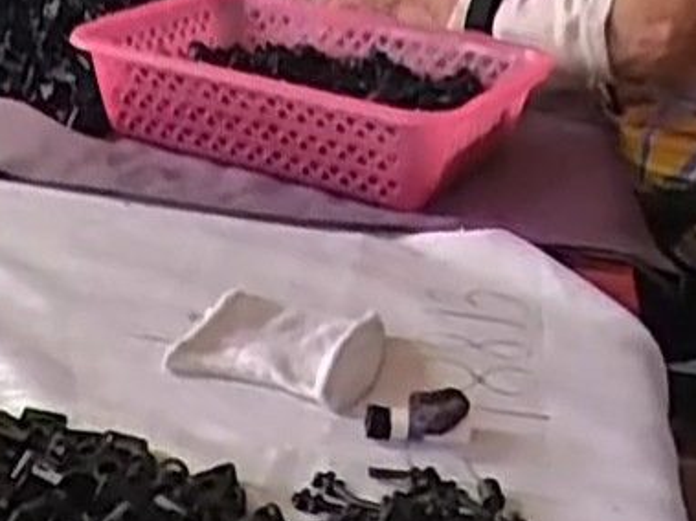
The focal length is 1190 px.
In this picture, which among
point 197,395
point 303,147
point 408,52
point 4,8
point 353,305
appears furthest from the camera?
point 4,8

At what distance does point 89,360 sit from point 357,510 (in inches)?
6.93

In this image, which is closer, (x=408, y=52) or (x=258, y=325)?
(x=258, y=325)

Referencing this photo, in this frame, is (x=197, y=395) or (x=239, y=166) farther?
(x=239, y=166)

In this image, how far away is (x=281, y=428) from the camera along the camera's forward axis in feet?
1.727

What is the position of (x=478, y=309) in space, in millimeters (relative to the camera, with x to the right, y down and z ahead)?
(66, 25, 609)

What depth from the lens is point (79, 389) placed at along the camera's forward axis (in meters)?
0.548

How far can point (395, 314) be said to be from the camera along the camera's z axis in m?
0.602

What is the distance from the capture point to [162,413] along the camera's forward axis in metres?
0.531

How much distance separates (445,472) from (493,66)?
0.332 meters

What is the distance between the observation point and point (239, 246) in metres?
0.679

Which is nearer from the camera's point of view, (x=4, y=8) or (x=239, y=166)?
(x=239, y=166)

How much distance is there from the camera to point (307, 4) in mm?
921

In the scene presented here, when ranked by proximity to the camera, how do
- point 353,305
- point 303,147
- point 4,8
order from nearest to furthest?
point 353,305
point 303,147
point 4,8

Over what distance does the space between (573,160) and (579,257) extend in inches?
4.06

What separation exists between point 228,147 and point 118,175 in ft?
0.238

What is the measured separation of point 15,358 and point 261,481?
0.152 m

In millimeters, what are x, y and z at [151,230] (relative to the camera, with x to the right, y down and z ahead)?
(-115, -18, 692)

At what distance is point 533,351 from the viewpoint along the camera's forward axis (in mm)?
576

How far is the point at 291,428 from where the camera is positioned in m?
0.527

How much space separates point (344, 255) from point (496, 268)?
0.287ft

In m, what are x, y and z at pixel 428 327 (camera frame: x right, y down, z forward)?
(0.041, 0.034, 0.601)

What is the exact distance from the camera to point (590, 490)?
49.3 cm
